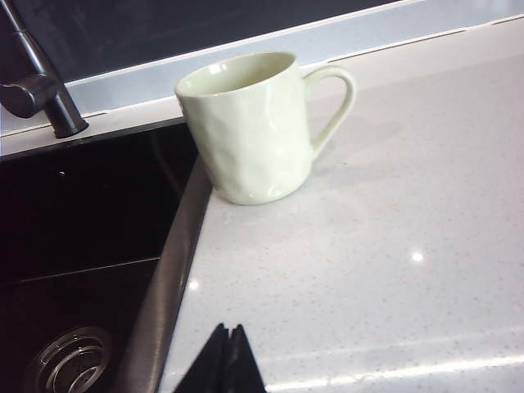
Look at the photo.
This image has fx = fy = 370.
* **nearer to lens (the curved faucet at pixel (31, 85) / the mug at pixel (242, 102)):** the mug
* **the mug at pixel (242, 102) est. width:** 12.2 centimeters
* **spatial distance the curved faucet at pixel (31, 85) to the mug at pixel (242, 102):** 37.7 centimeters
